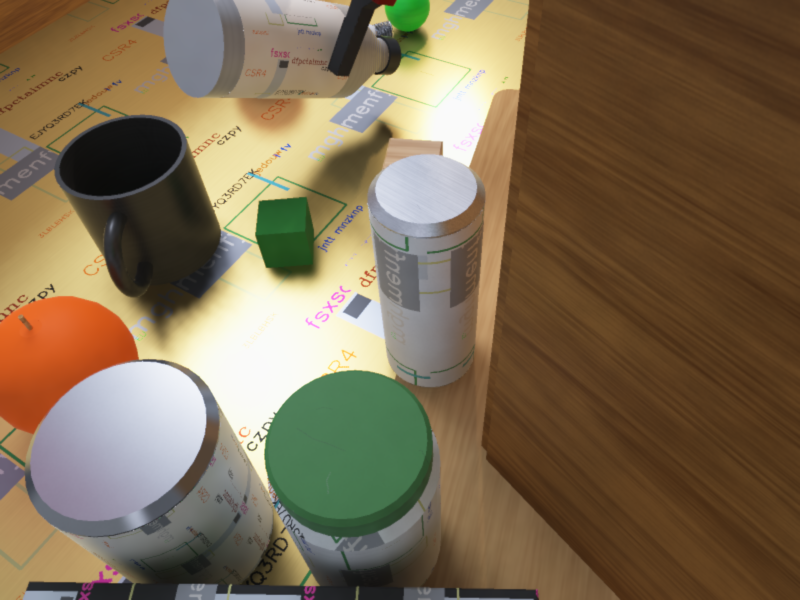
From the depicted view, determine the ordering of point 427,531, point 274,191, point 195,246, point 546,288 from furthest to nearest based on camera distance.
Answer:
point 274,191 > point 195,246 > point 427,531 > point 546,288

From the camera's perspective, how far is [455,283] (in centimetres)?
30.2

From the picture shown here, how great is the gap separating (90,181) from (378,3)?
223 mm

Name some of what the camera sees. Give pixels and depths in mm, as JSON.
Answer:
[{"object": "bottle", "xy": [266, 49], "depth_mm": 404}, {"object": "cube", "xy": [285, 232], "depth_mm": 417}]

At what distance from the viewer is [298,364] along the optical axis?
393 mm

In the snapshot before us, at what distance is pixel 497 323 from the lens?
0.26 m

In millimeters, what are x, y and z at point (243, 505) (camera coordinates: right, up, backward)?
(-68, -90, -282)

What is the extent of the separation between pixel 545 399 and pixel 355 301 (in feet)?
0.63

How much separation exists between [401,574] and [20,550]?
206 millimetres

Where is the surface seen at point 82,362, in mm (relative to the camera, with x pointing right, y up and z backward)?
(-162, -32, -329)

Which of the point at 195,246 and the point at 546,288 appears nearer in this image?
the point at 546,288

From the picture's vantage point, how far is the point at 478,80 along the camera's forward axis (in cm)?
56.4

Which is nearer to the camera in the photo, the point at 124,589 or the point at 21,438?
the point at 124,589

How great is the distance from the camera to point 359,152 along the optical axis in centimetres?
51.3

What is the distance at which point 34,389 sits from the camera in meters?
0.32

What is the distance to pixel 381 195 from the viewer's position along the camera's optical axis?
285 millimetres

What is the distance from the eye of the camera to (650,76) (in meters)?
0.14

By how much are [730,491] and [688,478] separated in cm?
1.5
